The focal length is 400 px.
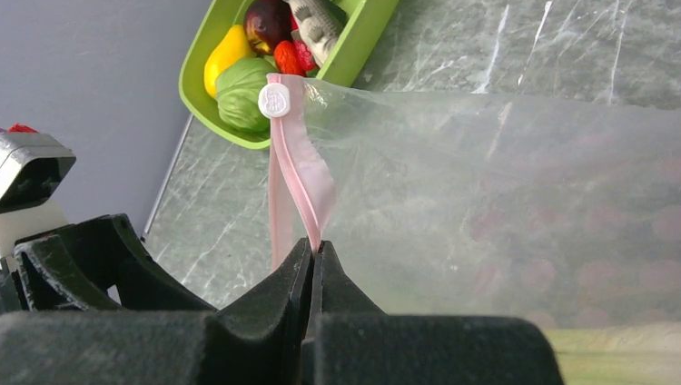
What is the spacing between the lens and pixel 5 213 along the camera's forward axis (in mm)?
215

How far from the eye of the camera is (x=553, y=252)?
1.147 feet

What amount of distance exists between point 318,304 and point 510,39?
420mm

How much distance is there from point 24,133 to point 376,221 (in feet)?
1.052

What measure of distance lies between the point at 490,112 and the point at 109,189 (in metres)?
0.622

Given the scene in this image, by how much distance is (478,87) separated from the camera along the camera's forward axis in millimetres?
423

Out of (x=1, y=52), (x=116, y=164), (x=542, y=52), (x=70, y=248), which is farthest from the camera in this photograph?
(x=116, y=164)

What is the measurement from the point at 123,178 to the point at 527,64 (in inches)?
25.59

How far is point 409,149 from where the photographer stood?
440 mm

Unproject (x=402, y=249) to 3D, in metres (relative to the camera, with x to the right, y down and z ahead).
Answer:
(0.066, 0.061, 0.424)

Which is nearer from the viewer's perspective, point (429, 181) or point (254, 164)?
point (429, 181)

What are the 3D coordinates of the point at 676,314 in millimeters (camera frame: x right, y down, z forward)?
(252, 92, 298)

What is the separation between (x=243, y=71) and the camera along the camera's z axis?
1.677 ft

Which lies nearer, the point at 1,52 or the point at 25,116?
the point at 1,52

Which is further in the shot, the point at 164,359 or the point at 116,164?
the point at 116,164

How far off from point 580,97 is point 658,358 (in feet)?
0.735

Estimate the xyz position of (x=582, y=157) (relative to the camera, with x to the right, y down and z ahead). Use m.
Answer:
(0.216, -0.031, 0.356)

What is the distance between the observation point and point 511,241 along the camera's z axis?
0.370m

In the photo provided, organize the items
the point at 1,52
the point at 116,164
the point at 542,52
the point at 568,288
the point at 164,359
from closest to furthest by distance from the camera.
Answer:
the point at 164,359 → the point at 568,288 → the point at 542,52 → the point at 1,52 → the point at 116,164

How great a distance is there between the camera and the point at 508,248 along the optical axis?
14.58 inches

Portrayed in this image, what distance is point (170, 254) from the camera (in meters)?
0.638

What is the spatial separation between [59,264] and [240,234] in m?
0.357

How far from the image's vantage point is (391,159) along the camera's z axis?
0.445m
